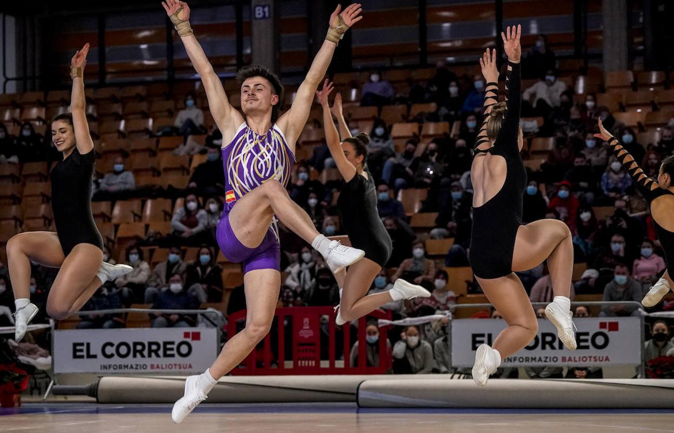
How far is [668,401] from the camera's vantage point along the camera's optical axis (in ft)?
34.4

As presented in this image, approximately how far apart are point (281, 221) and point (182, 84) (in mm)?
18550

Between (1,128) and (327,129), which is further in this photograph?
(1,128)

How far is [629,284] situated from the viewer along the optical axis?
13.0 metres

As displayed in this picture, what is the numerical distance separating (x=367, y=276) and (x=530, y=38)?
15412 mm

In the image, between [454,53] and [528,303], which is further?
[454,53]

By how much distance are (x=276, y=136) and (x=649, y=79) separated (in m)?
13.8

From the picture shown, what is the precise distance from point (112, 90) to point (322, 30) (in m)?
4.79

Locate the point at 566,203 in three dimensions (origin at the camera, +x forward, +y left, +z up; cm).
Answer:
(1502, -320, 18)

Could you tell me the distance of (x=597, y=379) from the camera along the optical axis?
10900mm

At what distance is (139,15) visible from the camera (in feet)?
83.2

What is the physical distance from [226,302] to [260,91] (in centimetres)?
949

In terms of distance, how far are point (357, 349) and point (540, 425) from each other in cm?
472

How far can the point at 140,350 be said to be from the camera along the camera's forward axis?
43.5ft

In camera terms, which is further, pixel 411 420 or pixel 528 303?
pixel 411 420

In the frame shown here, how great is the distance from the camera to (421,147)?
18.2 m

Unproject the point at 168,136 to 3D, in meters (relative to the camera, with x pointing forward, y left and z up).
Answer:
(20.63, 3.24, 1.53)

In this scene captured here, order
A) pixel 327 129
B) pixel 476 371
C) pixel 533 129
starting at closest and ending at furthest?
pixel 476 371 < pixel 327 129 < pixel 533 129

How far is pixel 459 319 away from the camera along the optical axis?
12742 mm

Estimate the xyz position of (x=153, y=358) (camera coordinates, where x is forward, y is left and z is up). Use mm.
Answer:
(13227, 2268, -1748)

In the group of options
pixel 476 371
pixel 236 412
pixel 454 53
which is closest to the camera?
pixel 476 371

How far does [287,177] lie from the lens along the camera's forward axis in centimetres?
685

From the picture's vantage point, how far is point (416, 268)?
1465cm
